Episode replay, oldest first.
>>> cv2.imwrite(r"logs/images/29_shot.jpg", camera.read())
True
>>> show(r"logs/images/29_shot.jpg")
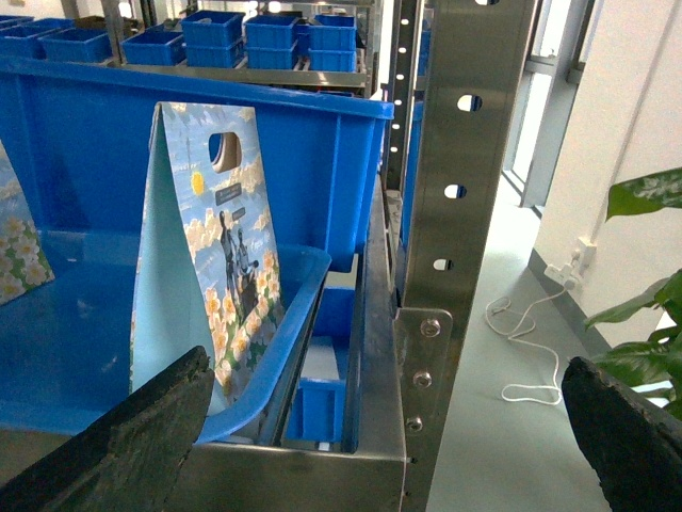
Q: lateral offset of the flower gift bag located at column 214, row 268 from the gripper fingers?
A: left: 8 cm
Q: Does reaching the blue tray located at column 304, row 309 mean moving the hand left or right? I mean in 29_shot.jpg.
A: left
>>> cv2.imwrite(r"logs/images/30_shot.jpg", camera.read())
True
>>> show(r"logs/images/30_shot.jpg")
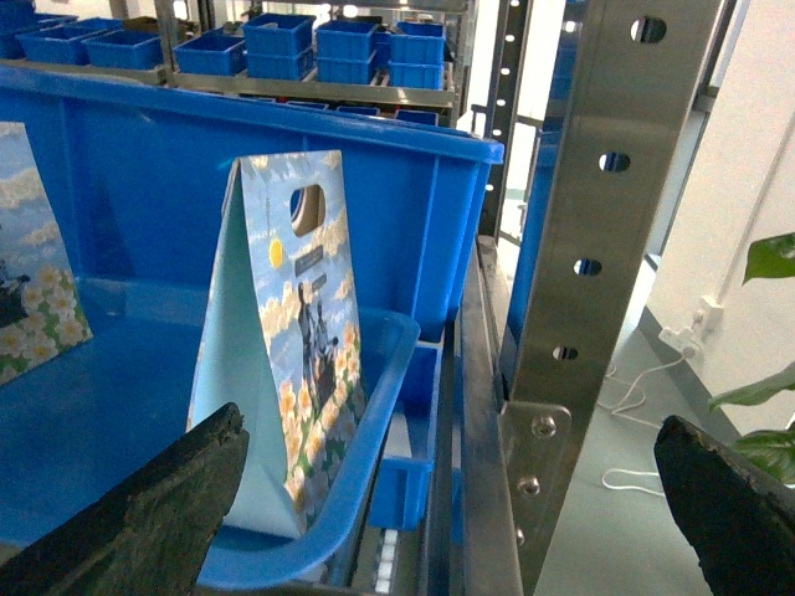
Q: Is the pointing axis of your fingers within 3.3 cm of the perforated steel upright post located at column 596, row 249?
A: no
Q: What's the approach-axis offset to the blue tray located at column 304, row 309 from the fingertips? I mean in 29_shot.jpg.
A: 16 cm
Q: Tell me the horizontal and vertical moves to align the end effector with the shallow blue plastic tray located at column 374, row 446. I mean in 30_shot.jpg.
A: left: 3 cm / down: 10 cm
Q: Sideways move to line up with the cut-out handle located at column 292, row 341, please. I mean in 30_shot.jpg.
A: left: 6 cm
